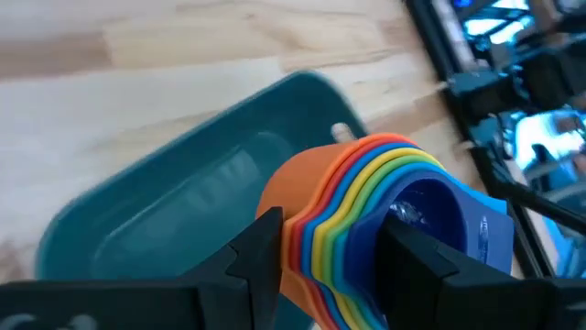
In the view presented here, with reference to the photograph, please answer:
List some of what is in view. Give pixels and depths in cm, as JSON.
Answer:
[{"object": "measuring cups", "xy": [385, 215], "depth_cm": 9.5}]

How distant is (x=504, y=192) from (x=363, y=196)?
56.3cm

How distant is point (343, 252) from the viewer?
88 mm

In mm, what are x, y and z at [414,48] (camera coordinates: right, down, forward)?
(213, -215, 528)

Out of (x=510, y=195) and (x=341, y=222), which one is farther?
(x=510, y=195)

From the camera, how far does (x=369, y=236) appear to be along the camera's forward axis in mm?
91

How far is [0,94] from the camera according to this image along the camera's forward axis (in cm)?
17.2

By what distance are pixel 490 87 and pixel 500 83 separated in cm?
1.4

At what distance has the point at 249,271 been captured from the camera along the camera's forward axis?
6.1 cm

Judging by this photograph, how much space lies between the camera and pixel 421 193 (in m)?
0.119

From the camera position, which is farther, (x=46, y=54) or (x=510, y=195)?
(x=510, y=195)

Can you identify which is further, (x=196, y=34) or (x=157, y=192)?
(x=196, y=34)

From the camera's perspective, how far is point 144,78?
0.739ft

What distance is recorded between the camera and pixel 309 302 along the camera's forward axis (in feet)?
0.339

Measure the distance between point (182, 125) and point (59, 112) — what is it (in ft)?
0.253

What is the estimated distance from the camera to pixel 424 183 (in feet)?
0.367

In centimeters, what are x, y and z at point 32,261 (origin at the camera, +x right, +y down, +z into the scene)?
(-14.5, 5.2, 16.2)

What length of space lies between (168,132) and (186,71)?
0.194 ft
